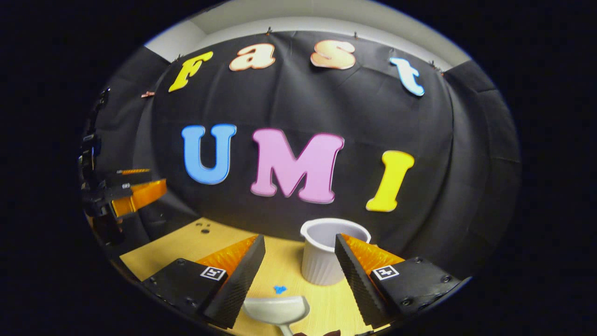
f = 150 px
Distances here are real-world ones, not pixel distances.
How distant is pixel (366, 129) from pixel (256, 180)? about 48.0 centimetres
What depth would a depth sensor at the camera report for pixel (224, 94)? about 48.2 centimetres
Give me the depth of pixel (405, 171). about 49.4 centimetres
Determine the distance from pixel (405, 171) to pixel (324, 271). about 51.1 centimetres
Give me the direct distance from pixel (224, 94) to pixel (409, 174). about 85.7 centimetres
Give me the difference in range between pixel (248, 132) and pixel (324, 271), the first being farther. about 20.0 centimetres
